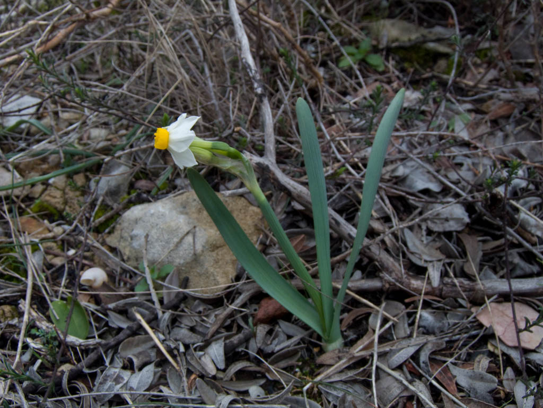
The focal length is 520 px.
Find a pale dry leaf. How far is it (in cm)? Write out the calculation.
Pixel: (475, 382)
Edges: (448, 366), (491, 390)
Size in pixels = √((491 − 448)² + (390 − 366)²) = 49 px
True size ≈ 3.2 cm
Distance = focal length × true size ÷ size in pixels = 520 × 3.2 ÷ 49 = 34.0 cm
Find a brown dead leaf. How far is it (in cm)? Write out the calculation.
Pixel: (471, 253)
Edges: (468, 234), (474, 277)
Size in pixels = √((474 − 468)² + (277 − 234)²) = 43 px
True size ≈ 3.2 cm
Distance = focal length × true size ÷ size in pixels = 520 × 3.2 ÷ 43 = 38.7 cm
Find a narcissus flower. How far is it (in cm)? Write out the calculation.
Pixel: (178, 139)
Edges: (177, 118), (180, 167)
Size in pixels = √((180 − 177)² + (167 − 118)²) = 49 px
True size ≈ 2.6 cm
Distance = focal length × true size ÷ size in pixels = 520 × 2.6 ÷ 49 = 27.6 cm
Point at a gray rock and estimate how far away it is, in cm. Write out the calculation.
Pixel: (184, 238)
Edges: (107, 237), (254, 241)
Size in pixels = √((254 − 107)² + (241 − 237)²) = 147 px
True size ≈ 11.3 cm
Distance = focal length × true size ÷ size in pixels = 520 × 11.3 ÷ 147 = 40.0 cm
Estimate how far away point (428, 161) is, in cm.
42.9
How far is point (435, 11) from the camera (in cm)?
54.7
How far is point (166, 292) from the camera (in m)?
0.376
